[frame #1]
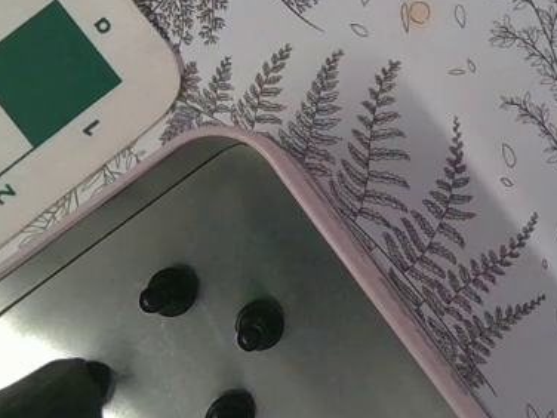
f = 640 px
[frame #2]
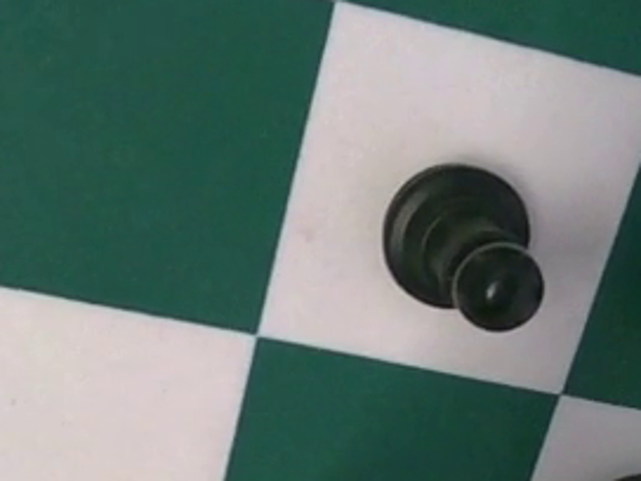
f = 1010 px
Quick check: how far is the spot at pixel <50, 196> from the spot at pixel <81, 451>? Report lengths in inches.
1.2 inches
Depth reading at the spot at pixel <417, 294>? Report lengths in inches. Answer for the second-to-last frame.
8.4 inches
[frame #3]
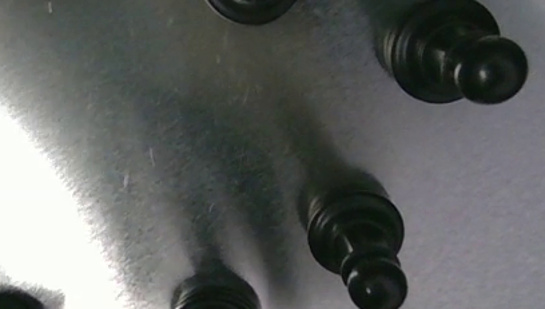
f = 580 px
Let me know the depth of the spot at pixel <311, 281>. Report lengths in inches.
4.2 inches
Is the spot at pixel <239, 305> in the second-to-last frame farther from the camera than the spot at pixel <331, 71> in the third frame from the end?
no
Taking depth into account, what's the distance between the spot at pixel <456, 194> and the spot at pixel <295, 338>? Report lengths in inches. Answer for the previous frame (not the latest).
1.0 inches
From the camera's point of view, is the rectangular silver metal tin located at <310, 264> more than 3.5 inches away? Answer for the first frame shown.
yes
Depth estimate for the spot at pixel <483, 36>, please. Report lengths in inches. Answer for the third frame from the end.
8.2 inches
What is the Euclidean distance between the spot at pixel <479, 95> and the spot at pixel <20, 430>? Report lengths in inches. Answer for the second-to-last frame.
2.5 inches
